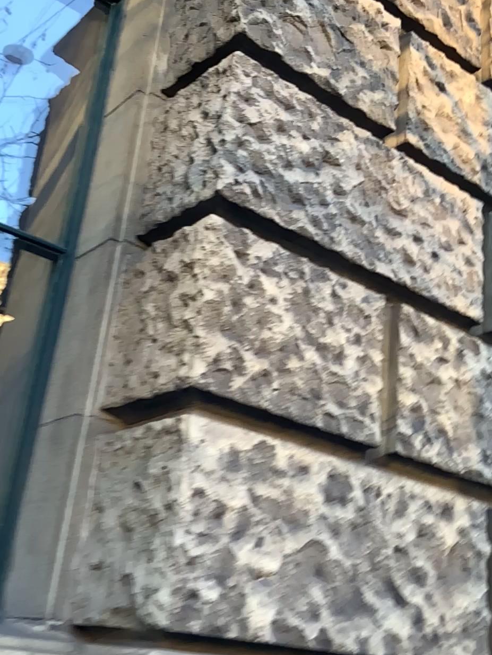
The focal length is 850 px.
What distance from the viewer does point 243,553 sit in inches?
75.9

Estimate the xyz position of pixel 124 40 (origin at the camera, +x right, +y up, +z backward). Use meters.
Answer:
(-0.40, 0.93, -2.72)

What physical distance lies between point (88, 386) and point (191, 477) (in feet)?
1.50

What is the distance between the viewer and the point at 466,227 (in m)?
2.82

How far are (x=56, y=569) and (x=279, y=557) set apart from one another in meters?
0.53

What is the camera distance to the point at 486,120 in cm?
308

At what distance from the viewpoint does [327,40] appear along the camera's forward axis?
8.33 feet

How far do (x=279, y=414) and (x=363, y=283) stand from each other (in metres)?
0.54

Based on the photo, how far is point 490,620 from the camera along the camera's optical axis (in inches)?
94.6

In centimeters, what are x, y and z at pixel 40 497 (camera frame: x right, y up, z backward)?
(-51, -42, -216)

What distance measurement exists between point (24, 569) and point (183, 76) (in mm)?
1399

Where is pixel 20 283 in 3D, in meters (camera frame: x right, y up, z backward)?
(-0.90, 0.18, -3.43)

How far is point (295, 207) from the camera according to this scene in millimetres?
2291

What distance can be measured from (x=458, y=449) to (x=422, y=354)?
0.30 metres

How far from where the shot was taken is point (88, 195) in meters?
2.55

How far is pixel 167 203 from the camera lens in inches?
88.8

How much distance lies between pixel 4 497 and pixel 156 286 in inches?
27.0

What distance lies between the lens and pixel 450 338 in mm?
2601
